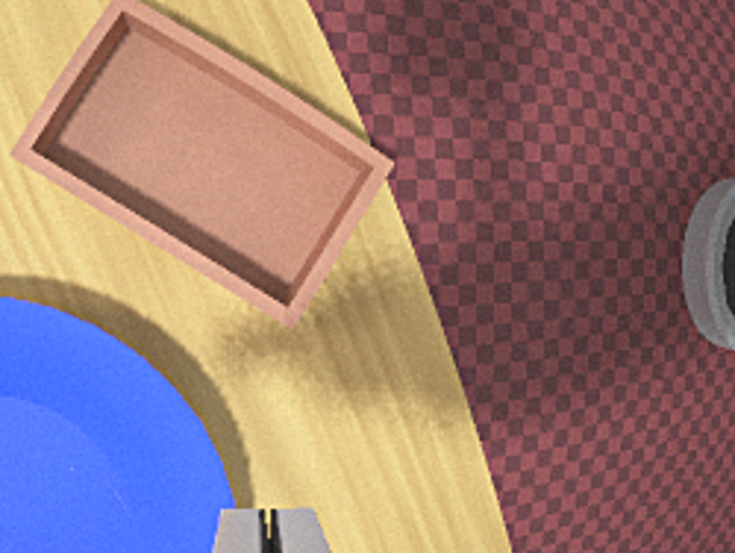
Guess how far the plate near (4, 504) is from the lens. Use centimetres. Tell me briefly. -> The plate near (4, 504) sits 20.5 cm from the camera.
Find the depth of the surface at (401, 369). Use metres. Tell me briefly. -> The surface at (401, 369) sits 0.253 m from the camera.
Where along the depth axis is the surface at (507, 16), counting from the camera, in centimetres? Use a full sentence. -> Seen from the camera, the surface at (507, 16) lies at a depth of 26.1 cm.
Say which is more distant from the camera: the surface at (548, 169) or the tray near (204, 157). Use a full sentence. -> Of the surface at (548, 169) and the tray near (204, 157), the camera is farther from the surface at (548, 169).
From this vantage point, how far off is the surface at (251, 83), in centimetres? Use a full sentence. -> In camera coordinates, the surface at (251, 83) has a depth of 20.8 cm.
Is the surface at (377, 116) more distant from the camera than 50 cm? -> No
